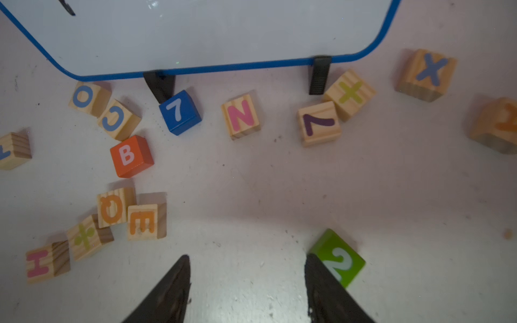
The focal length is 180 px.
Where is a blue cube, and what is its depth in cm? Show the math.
Position in the image: (180, 113)
Edges: (165, 122), (194, 104)
Apparent span = sqrt((194 - 165)^2 + (122 - 104)^2) = 34 px
Actual span ≈ 3.2 cm
Distance from the camera = focal length * actual span / apparent span = 180 * 3.2 / 34 = 16.9 cm
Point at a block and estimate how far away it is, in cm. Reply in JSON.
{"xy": [424, 82], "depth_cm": 15.3}
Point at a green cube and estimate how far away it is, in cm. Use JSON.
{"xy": [342, 260], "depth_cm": 13.7}
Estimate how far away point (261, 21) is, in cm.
13.8
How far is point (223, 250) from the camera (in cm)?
16.6
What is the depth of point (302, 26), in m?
0.139
